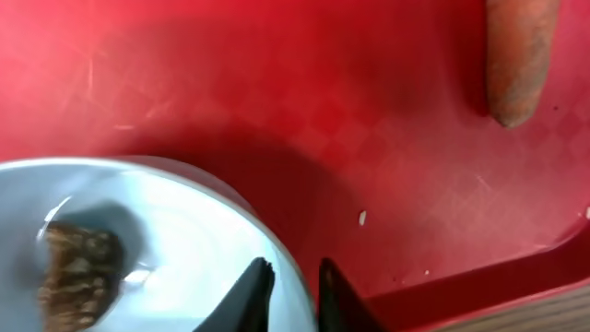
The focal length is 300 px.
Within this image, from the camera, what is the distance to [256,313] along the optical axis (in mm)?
70

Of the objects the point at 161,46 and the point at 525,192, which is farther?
the point at 525,192

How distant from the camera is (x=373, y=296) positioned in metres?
0.149

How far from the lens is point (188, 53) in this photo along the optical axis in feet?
0.342

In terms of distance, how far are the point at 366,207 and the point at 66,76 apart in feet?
0.407

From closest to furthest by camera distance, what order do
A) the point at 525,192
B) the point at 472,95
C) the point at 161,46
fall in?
the point at 161,46
the point at 472,95
the point at 525,192

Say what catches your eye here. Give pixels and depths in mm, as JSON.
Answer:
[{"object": "pale blue bowl", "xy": [166, 231], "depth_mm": 118}, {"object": "brown food scrap", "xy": [81, 275], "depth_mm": 110}]

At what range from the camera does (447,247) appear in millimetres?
148

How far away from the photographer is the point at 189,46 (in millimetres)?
104

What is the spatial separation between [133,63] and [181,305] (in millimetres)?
100

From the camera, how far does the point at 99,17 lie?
0.097 meters

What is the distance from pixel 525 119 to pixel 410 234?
68 millimetres

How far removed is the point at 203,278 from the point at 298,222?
1.84 inches

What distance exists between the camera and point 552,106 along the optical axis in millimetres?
135

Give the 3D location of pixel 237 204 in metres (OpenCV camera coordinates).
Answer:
(-0.023, 0.015, 0.118)

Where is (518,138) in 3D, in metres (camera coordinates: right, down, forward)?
(0.104, -0.013, 0.137)

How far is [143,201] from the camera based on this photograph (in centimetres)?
11.3

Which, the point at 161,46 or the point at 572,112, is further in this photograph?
the point at 572,112
